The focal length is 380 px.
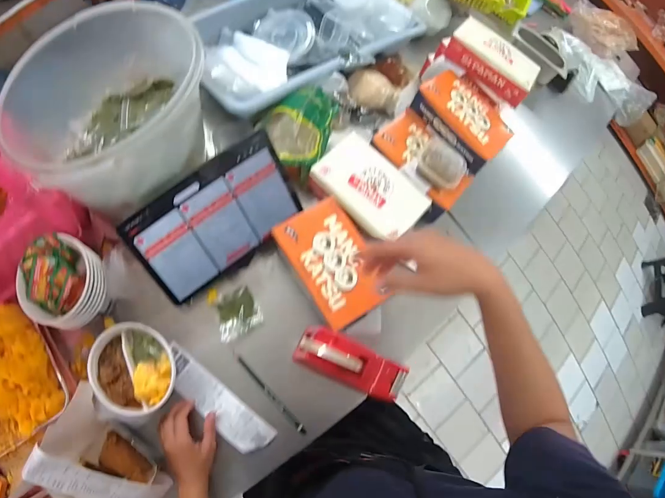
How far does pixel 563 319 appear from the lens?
62.81 inches

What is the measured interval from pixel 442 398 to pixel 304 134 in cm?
124.0

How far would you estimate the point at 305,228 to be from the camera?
554 millimetres

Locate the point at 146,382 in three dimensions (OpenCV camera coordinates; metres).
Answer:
(-0.246, 0.183, 0.443)

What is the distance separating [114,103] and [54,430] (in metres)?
0.53

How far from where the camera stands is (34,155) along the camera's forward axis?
1.435 feet

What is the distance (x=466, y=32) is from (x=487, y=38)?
4.7 cm

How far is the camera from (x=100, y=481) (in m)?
0.35

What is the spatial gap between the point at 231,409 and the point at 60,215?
41.4 centimetres

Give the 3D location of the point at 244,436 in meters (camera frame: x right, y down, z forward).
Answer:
(-0.120, 0.277, 0.495)

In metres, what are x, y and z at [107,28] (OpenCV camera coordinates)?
(-0.318, -0.344, 0.421)

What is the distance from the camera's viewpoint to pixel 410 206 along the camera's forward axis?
59.5cm

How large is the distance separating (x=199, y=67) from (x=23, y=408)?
58.4 centimetres

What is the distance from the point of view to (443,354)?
146.9 centimetres

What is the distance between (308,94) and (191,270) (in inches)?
13.20

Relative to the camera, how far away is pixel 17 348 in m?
0.42

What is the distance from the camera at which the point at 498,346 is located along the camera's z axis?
14.41 inches

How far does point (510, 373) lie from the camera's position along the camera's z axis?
362mm
